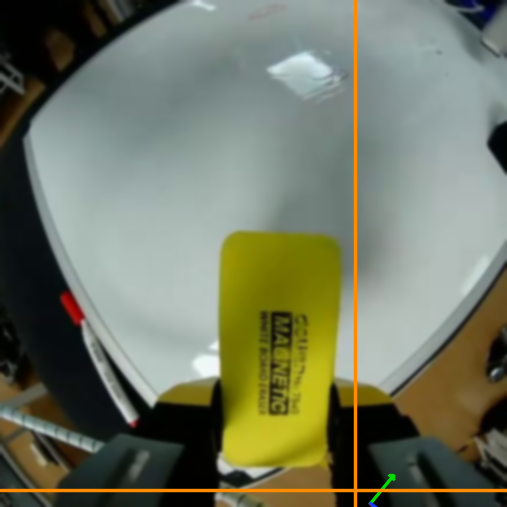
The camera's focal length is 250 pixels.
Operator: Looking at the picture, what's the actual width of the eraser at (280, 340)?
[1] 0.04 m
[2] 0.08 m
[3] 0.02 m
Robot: 1
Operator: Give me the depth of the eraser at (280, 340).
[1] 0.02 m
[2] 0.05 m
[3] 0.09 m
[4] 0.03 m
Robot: 3
